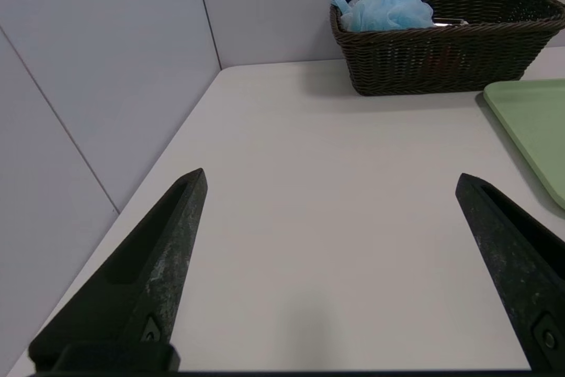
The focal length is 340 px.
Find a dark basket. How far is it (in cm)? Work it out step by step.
Pixel: (449, 58)
Edge pixels: (342, 51), (548, 40)
Size in pixels = sqrt((548 - 342)^2 + (51 - 40)^2) = 206 px
Real size ≈ 25.3 cm
Depth = focal length * real size / size in pixels = 340 * 25.3 / 206 = 41.8 cm
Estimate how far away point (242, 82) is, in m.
0.59
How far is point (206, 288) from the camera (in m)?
0.27
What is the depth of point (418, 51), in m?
0.43
